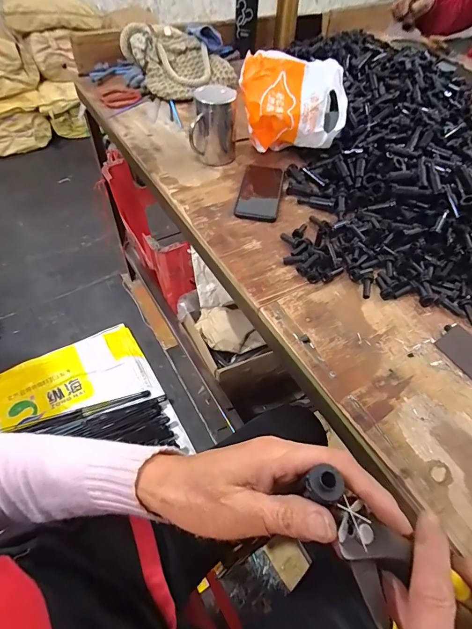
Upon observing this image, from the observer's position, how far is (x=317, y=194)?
2.121ft

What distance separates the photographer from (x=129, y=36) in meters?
0.856

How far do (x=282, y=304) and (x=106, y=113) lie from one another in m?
0.662

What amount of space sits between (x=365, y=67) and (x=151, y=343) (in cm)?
101.5

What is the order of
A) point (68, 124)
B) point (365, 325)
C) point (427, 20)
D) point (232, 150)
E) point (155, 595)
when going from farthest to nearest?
point (68, 124)
point (427, 20)
point (232, 150)
point (365, 325)
point (155, 595)

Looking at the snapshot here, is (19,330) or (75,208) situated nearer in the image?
(19,330)

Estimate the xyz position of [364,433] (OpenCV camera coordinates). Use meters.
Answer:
(0.141, 0.131, 0.402)

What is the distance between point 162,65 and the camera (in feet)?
2.839

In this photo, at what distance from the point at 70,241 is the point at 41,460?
4.835 ft

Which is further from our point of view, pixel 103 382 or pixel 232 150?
pixel 103 382

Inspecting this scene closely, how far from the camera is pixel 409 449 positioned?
392mm

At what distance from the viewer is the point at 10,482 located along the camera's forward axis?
303 millimetres

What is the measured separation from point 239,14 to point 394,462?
1128mm

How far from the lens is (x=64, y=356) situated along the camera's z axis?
1.234 m

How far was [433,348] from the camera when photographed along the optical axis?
47.2 cm

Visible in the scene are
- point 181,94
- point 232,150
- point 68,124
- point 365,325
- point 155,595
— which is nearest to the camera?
point 155,595

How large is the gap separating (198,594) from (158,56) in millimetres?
1305

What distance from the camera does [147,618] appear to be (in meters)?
0.363

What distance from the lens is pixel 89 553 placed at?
15.81 inches

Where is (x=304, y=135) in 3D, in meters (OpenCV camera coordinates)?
(0.126, -0.332, 0.678)

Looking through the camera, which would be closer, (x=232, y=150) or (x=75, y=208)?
(x=232, y=150)

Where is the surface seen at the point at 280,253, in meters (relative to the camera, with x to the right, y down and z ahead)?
(0.070, -0.095, 0.570)

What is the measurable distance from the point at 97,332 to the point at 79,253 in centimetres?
45.7
